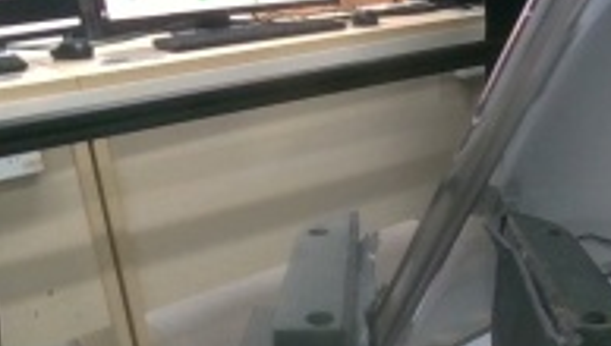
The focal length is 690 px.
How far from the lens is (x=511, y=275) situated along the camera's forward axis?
0.304 feet

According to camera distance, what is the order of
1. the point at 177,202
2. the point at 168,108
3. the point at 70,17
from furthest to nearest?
the point at 70,17
the point at 177,202
the point at 168,108

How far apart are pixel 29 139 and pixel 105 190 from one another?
44.4 centimetres

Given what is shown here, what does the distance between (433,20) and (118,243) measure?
34.79 inches

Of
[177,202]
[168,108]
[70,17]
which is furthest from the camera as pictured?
[70,17]

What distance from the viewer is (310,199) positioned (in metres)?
1.565

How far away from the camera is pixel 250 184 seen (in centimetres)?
147.9

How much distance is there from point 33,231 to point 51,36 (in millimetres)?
481

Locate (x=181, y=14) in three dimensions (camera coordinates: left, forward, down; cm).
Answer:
(28.0, 162.8, -36.0)

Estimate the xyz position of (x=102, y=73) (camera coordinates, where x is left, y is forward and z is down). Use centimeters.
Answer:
(35.2, 125.0, -17.1)

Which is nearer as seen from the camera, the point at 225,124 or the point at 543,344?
the point at 543,344

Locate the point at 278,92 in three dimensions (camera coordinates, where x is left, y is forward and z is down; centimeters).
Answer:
(3.7, 104.5, -11.8)

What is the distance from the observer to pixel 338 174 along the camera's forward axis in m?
1.586

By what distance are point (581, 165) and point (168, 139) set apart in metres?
1.276

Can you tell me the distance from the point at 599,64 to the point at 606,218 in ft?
0.151

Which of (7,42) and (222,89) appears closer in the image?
(222,89)

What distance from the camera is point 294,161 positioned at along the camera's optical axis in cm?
152.2

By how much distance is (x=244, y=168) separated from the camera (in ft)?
4.804

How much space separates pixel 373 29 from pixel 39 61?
27.49 inches

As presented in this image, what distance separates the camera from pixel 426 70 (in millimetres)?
1180

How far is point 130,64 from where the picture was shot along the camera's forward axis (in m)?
1.323

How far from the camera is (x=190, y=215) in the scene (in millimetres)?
1427
